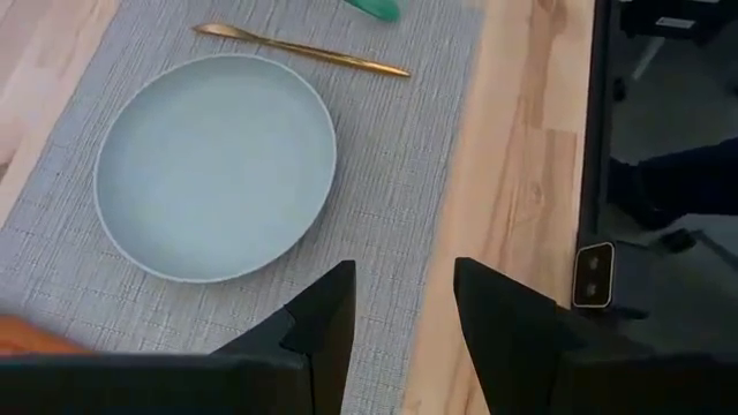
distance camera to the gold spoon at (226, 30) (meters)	0.362
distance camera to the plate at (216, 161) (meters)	0.318
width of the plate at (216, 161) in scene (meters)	0.195
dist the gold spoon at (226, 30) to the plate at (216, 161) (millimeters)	142
